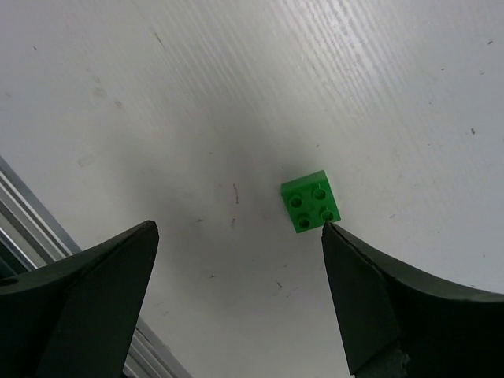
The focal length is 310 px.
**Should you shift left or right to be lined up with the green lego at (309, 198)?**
right

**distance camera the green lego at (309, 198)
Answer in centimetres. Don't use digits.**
twenty centimetres

